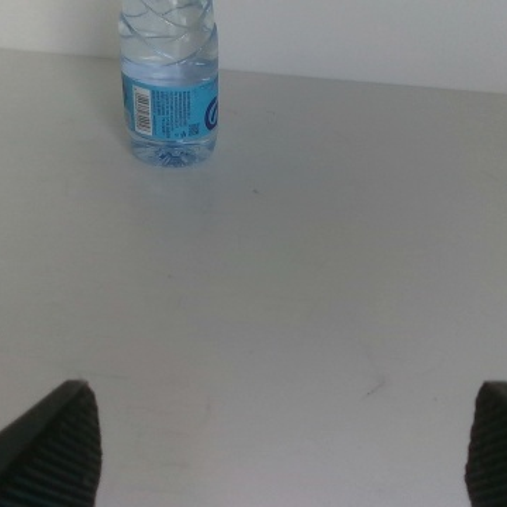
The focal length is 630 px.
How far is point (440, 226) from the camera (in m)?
0.424
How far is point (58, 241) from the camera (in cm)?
38.3
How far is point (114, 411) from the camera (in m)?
0.281
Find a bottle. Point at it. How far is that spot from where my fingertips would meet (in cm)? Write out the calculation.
Where the fingertips would meet: at (284, 428), depth ≈ 11.9 cm
Bottle: at (168, 28), depth ≈ 40.7 cm
Forward = object depth - fingertip depth = 40.7 - 11.9 = 28.8 cm
Right of the fingertips ≈ -5.6 cm
Down from the fingertips ≈ -17.7 cm
Straight-line distance = sqrt(forward^2 + right^2 + down^2) = sqrt(28.8^2 + (-5.6)^2 + (-17.7)^2) = 34.3 cm
